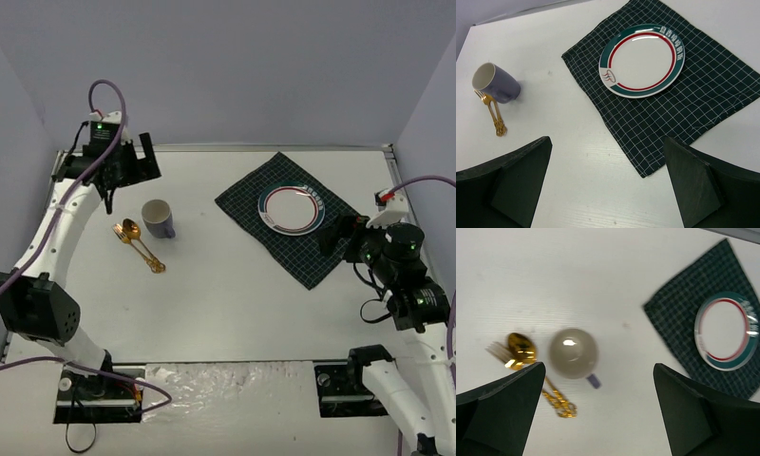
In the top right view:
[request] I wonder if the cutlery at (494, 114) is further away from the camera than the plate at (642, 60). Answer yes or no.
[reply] yes
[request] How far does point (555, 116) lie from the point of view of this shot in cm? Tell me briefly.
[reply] Estimated at 48.9 cm.
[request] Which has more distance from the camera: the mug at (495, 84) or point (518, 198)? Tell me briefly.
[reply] The mug at (495, 84), I'd say.
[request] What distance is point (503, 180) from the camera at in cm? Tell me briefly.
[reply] It's 8.2 cm away.
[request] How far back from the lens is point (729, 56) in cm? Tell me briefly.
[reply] 38.2 cm from the camera.
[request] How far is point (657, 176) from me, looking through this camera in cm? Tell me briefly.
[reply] Maybe 36.3 cm.
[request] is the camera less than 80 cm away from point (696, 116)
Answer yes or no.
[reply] yes
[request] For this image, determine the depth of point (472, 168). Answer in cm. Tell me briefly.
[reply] Its depth is about 8.3 cm.
